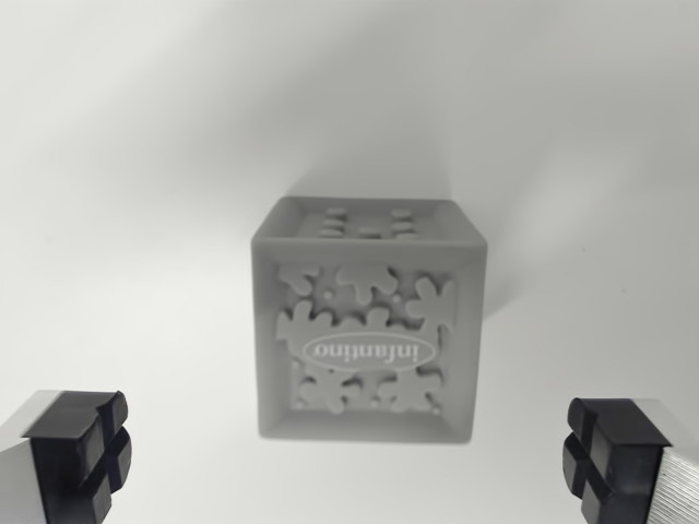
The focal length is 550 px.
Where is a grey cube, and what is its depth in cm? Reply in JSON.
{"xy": [367, 284], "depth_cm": 13.2}
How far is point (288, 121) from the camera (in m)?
0.169
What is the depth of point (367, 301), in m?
0.133
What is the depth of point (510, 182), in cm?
17.4
